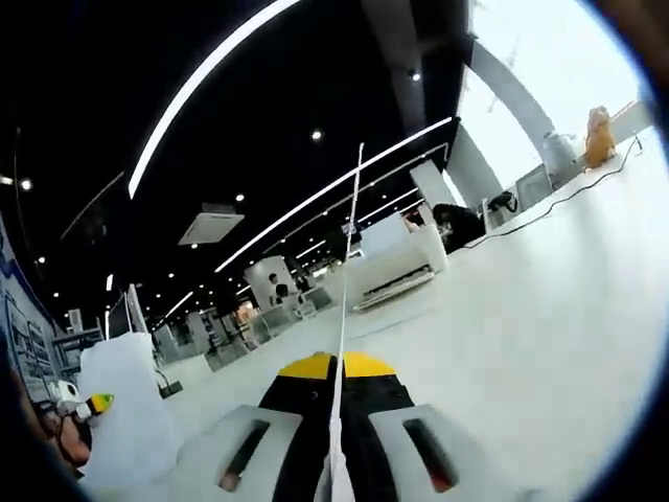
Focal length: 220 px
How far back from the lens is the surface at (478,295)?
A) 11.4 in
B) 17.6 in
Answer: A
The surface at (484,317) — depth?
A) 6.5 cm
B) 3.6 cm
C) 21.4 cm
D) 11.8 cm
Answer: C
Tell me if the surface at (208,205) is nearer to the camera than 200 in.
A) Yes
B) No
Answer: A
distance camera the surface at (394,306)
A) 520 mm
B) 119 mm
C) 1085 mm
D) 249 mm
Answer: A
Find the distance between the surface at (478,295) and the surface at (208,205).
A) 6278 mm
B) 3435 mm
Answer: B
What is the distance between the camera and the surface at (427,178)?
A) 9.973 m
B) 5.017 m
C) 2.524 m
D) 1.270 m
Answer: B
